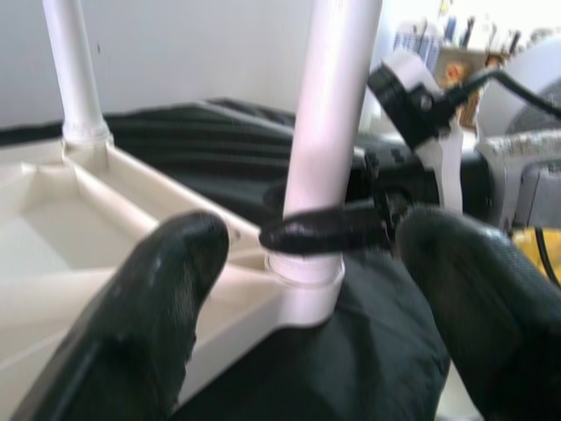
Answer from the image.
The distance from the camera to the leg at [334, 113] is 192 millimeters.
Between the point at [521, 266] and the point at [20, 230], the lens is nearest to the point at [521, 266].
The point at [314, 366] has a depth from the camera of 225 millimeters.
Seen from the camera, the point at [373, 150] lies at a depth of 229 millimeters.
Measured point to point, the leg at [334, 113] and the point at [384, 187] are 50 millimeters apart.
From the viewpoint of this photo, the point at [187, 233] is 80 millimeters away.
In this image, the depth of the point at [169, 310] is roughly 65 millimeters.
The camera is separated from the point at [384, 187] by 201 millimeters.
